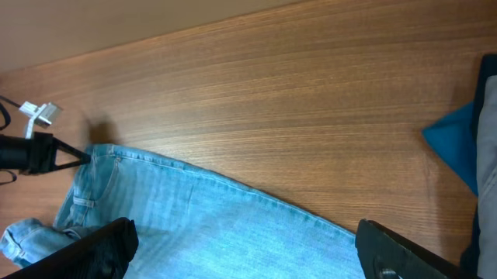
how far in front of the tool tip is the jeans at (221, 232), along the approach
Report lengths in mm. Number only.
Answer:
225
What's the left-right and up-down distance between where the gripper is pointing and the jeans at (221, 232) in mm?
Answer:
40 left / 226 down
